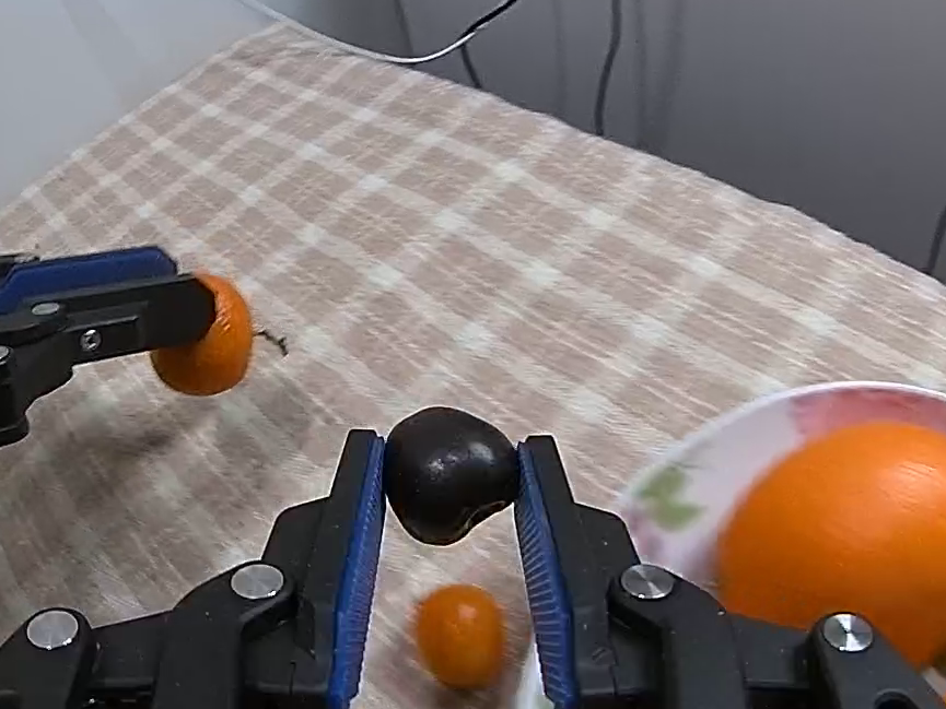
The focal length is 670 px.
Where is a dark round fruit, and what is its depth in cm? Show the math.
Pixel: (446, 463)
Endpoints: (410, 415), (481, 520)
Span in pixels = √((481 - 410)² + (520 - 415)²) = 127 px
Actual span ≈ 2.3 cm
Distance from the camera = focal length · actual span / span in pixels = 670 · 2.3 / 127 = 12.1 cm
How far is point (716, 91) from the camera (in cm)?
40.9
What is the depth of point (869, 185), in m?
0.365
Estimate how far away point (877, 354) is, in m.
0.207
